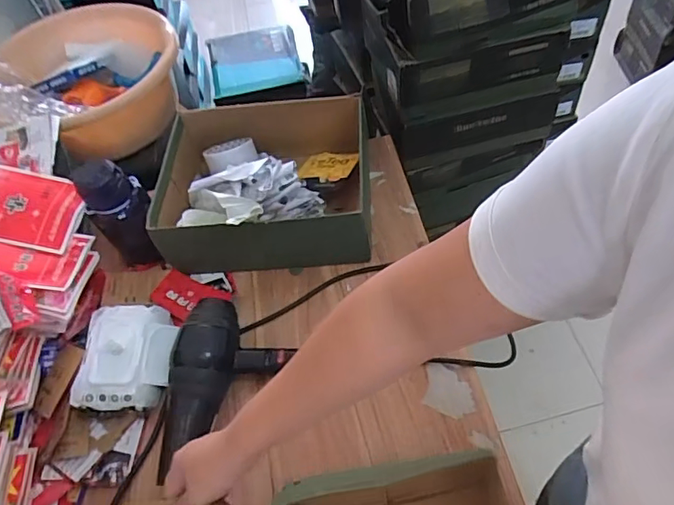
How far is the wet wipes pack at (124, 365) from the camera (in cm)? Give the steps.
Edge pixels: (74, 379), (168, 379)
Physical size ≈ 13.1 cm
Apparent size = 168 - 74 = 94 px
Focal length ≈ 510 px
Distance from the camera = focal length × physical size / apparent size = 510 × 13.1 / 94 = 71.1 cm
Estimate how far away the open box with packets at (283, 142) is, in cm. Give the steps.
Edge pixels: (152, 197), (370, 197)
Physical size ≈ 36.4 cm
Apparent size = 370 - 152 = 218 px
Distance from the camera = focal length × physical size / apparent size = 510 × 36.4 / 218 = 85.2 cm
